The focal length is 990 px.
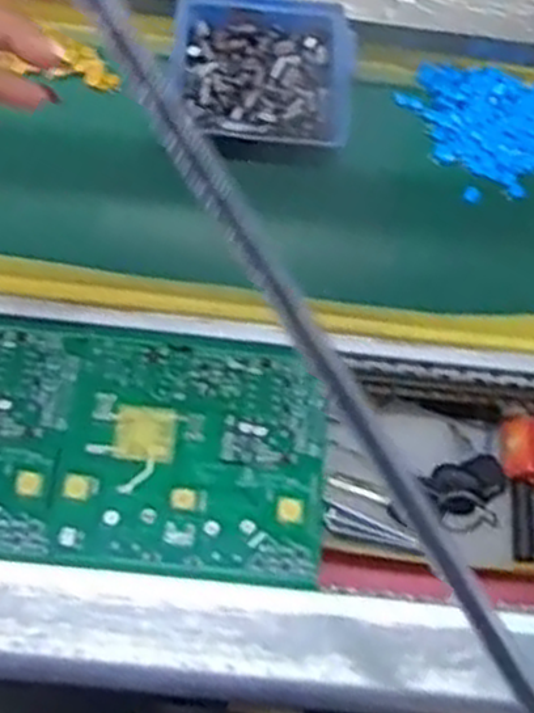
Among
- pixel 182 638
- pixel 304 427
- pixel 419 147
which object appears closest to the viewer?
pixel 182 638

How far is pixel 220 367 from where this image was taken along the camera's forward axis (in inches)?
21.16

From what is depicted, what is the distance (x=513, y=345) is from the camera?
21.74 inches

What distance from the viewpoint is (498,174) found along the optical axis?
58.8cm

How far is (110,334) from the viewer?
538 millimetres

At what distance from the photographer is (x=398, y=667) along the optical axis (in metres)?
0.485

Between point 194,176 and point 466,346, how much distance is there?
0.259 metres

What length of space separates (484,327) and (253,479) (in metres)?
0.150

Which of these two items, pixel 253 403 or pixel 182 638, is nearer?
pixel 182 638

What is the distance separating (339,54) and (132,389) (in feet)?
0.756

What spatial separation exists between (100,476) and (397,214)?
0.780 feet

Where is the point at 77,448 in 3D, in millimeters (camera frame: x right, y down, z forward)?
(-97, 46, 515)

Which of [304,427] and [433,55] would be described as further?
[433,55]

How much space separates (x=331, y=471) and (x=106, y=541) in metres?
0.162

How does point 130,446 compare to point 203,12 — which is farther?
point 203,12

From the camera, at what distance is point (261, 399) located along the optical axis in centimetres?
53.3

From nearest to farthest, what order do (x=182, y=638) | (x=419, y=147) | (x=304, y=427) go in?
(x=182, y=638)
(x=304, y=427)
(x=419, y=147)

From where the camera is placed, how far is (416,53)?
2.012 ft

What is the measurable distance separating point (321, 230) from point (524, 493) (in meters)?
0.200

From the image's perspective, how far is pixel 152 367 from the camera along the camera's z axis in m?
0.534

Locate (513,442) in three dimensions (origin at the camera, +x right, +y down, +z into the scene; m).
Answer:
(0.147, 0.049, 0.605)

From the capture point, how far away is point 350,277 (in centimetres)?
61.5

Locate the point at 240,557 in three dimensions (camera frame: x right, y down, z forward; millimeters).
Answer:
(-13, 97, 504)
